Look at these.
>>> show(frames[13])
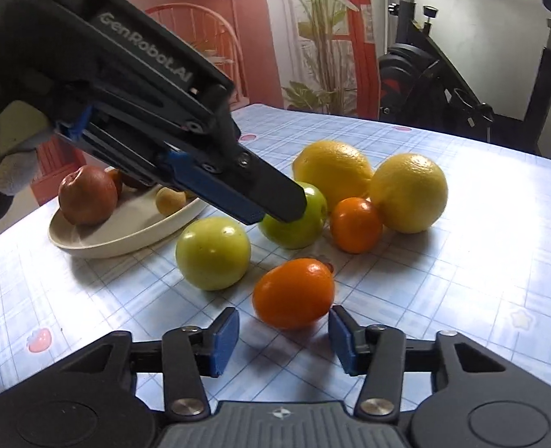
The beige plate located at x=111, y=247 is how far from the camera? Its depth is about 9.2 inches.
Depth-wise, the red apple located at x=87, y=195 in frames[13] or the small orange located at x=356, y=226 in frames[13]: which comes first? It's the small orange.
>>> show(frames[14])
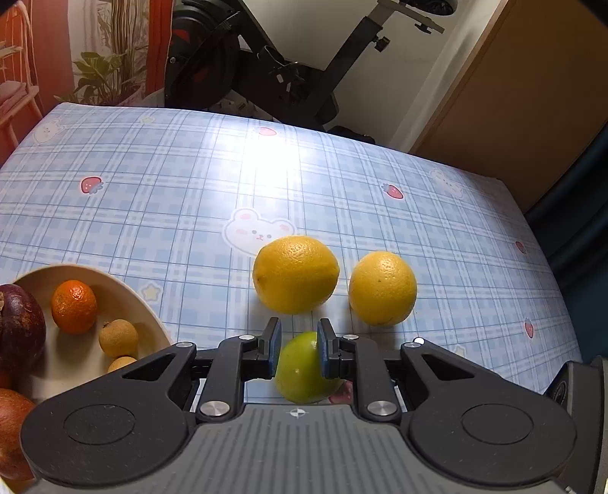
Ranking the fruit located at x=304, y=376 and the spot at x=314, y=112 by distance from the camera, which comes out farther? I think the spot at x=314, y=112.
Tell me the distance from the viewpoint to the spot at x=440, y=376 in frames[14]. I'd say 2.9 inches.
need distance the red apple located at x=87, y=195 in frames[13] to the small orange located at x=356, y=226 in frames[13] Just about 9.8 inches.
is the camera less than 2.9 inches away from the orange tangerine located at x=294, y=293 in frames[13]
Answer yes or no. no
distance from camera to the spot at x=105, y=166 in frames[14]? That's 9.5 inches.
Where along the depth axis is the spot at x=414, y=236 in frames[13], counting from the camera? Somewhere near 8.7 inches.
